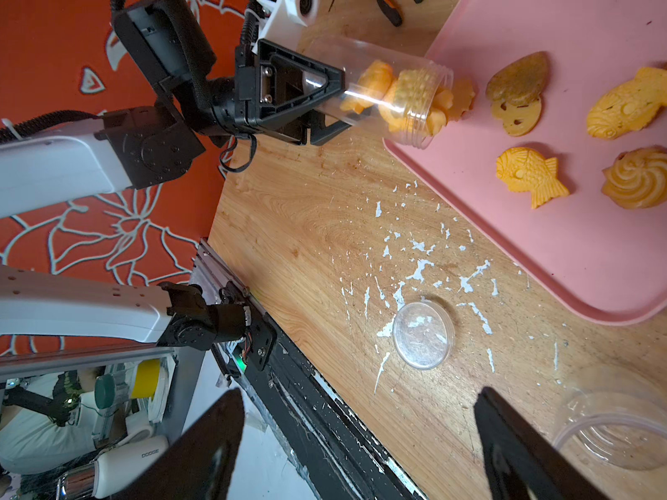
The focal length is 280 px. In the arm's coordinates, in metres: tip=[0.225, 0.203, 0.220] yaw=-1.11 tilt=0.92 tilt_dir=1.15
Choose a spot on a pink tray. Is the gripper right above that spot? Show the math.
Pink tray: pixel (617, 261)
Where the gripper would land: (510, 343)
Error right in the picture ≈ 0.079 m
Error up in the picture ≈ 0.061 m
Picture right, in the arm's axes = (cos(yaw), sin(yaw)) = (cos(-1.11), sin(-1.11)) = (0.445, -0.896)
Picture up, in the arm's axes = (-sin(yaw), cos(yaw)) = (0.896, 0.445)
Move = error right * picture right + error up * picture up = 0.079 * (0.445, -0.896) + 0.061 * (0.896, 0.445) = (0.090, -0.044) m
Target = tip + move = (0.225, 0.203) + (0.090, -0.044) = (0.315, 0.159) m
Length of the move = sqrt(0.090^2 + (-0.044)^2) = 0.100 m
Lined up (within 0.02 m)? 0.100 >= 0.02, so no
